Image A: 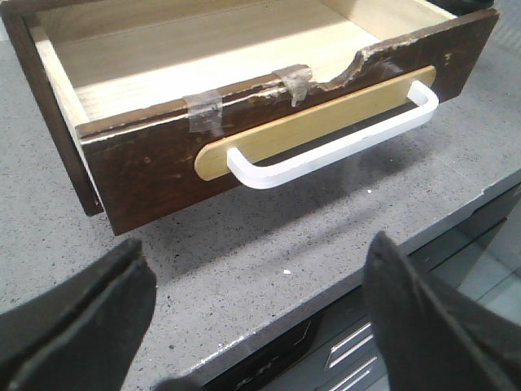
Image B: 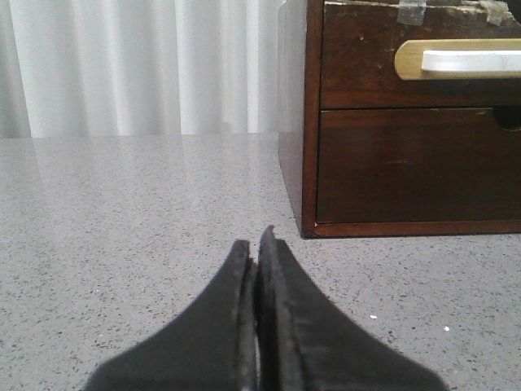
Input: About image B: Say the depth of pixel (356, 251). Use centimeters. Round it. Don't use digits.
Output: thirty-three centimetres
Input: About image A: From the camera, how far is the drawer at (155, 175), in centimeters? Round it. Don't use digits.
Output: twenty-three centimetres
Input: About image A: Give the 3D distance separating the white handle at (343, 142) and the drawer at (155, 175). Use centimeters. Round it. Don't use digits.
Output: twelve centimetres
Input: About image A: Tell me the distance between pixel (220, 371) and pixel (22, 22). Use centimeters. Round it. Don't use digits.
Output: thirty centimetres
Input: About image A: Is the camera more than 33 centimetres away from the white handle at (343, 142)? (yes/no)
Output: no
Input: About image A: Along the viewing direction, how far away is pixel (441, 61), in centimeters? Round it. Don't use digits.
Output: thirty centimetres
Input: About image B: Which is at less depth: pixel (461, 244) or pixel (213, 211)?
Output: pixel (461, 244)
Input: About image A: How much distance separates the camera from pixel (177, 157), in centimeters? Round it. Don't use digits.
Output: twenty-three centimetres
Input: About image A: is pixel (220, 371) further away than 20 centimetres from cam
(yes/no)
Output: yes
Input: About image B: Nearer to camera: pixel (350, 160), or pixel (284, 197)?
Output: pixel (350, 160)
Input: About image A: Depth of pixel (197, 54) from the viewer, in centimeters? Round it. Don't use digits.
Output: thirty-eight centimetres
